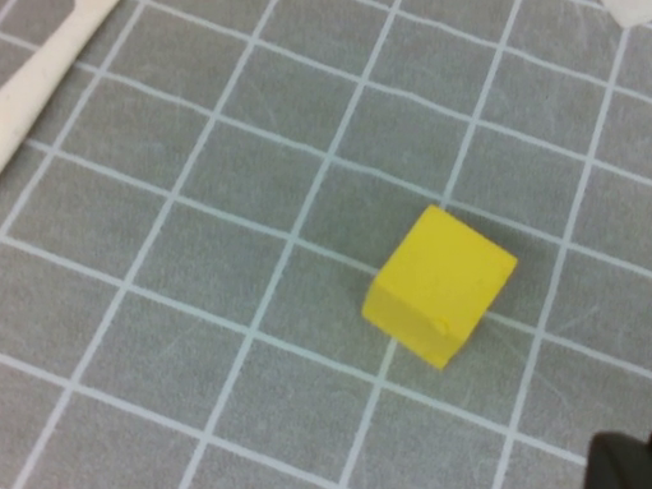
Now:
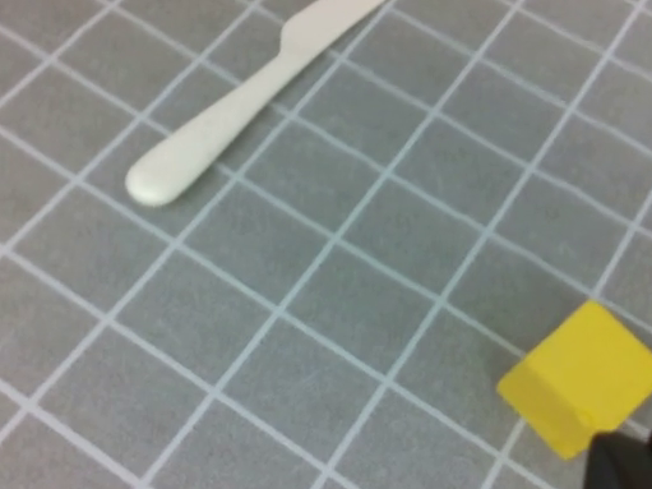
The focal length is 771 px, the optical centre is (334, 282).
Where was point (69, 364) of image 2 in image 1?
out of view
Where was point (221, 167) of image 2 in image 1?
[33, 144]
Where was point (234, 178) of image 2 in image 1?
[50, 152]
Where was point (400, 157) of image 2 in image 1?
[225, 96]
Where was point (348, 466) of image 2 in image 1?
[227, 427]
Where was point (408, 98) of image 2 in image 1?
[223, 31]
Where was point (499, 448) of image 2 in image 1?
[375, 374]
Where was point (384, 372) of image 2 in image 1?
[247, 323]
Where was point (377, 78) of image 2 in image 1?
[185, 15]
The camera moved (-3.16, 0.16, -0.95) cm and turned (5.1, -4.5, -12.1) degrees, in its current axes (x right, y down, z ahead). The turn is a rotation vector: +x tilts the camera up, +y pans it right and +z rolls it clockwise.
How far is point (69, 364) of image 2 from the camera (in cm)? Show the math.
Match in image 1: out of view, so can't triangulate
Depth by eye ≈ 26.3 cm
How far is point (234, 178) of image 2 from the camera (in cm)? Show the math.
Match in image 1: (50, 152)
Lens distortion: small
With the camera's turn undone = (50, 152) rotated by (-5.1, 4.5, 12.1) degrees = (145, 175)
Disparity in x = 145 − 234 = -89 px
Pixels from centre = 145 − 334 = -189 px
Depth = (focal length × move right − pixels from centre × move ahead) / disparity = (771 × (-3.16) − (-189) × (-0.95)) / (-89) = (-2436.36 − 179.55) / (-89) = -2615.91 / (-89) = 29.4 cm
